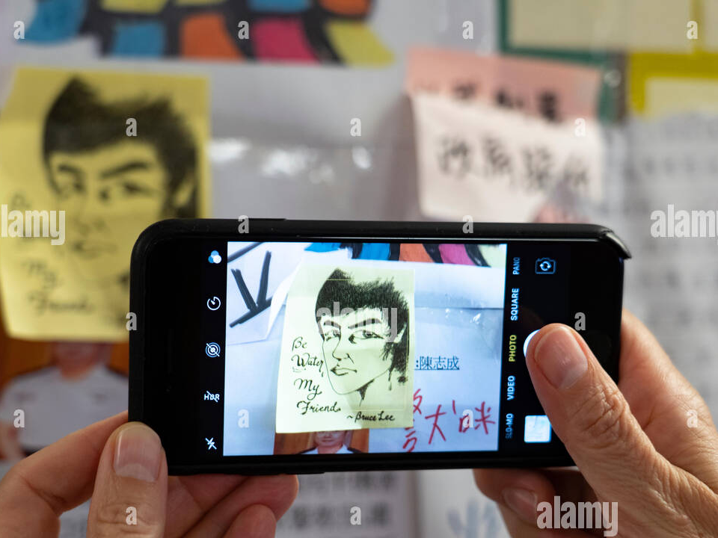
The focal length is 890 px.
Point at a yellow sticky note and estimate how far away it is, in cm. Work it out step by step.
Location: (90, 193)
Edges: (25, 338), (140, 74)
Span in pixels = sqrt((140 - 25)^2 + (338 - 74)^2) = 288 px
True span: about 10.5 cm
Depth = focal length * true span / span in pixels = 890 * 10.5 / 288 = 32.4 cm
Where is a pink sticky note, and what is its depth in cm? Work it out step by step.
Location: (505, 81)
Edges: (408, 68), (597, 96)
Span in pixels = sqrt((597 - 408)^2 + (96 - 68)^2) = 191 px
True span: about 7.6 cm
Depth = focal length * true span / span in pixels = 890 * 7.6 / 191 = 35.4 cm
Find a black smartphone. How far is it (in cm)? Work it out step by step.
Location: (357, 339)
Edges: (132, 355), (618, 320)
Span in pixels = sqrt((618 - 132)^2 + (355 - 320)^2) = 487 px
True span: about 14.0 cm
Depth = focal length * true span / span in pixels = 890 * 14.0 / 487 = 25.6 cm
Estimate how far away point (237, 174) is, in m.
0.335
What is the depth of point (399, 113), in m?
0.346
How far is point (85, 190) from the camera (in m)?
0.323
